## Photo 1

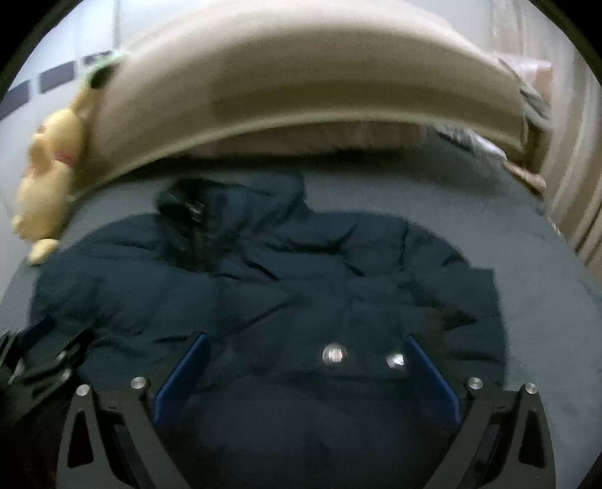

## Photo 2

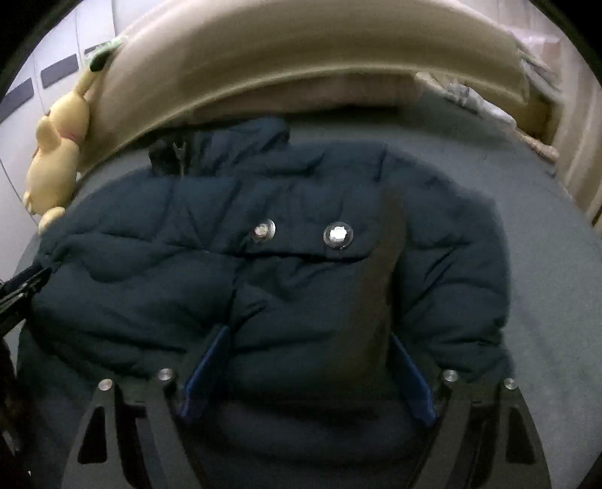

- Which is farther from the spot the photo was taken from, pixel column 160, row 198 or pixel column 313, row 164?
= pixel column 313, row 164
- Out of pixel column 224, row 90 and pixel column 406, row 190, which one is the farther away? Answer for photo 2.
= pixel column 224, row 90
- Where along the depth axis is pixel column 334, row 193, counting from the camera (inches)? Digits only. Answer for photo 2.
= 5.2
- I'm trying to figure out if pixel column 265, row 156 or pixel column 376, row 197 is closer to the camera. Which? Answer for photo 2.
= pixel column 376, row 197
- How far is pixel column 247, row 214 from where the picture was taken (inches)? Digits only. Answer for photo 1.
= 8.2
